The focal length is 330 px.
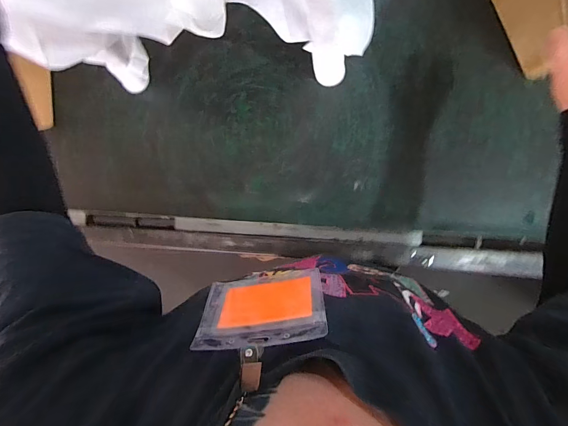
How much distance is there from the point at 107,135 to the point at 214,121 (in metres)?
0.306

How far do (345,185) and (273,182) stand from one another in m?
0.173

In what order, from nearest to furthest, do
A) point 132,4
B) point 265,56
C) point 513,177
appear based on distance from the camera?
point 132,4
point 513,177
point 265,56

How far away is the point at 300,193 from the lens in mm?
784

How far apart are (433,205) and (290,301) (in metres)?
0.582

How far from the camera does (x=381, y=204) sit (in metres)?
0.750

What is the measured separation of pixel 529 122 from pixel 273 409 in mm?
788

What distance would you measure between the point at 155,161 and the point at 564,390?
841mm

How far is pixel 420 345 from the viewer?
249 mm

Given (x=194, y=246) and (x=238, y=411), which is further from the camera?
(x=194, y=246)

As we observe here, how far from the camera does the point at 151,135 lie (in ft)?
2.779

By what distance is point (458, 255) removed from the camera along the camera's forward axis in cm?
72.5

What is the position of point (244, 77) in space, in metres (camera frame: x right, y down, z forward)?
(-0.097, -0.336, 0.804)

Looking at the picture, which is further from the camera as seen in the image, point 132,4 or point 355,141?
point 355,141

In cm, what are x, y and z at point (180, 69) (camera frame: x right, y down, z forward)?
(-26.3, -36.5, 82.9)

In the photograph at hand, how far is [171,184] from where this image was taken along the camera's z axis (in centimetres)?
82.4

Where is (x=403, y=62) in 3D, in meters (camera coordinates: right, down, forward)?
(0.277, -0.349, 0.756)

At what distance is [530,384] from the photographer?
22.3 centimetres

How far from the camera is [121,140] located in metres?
0.855

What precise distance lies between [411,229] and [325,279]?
0.488 metres

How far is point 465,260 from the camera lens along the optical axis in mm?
720

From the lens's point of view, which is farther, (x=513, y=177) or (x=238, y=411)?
(x=513, y=177)

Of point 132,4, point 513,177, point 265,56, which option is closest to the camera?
point 132,4
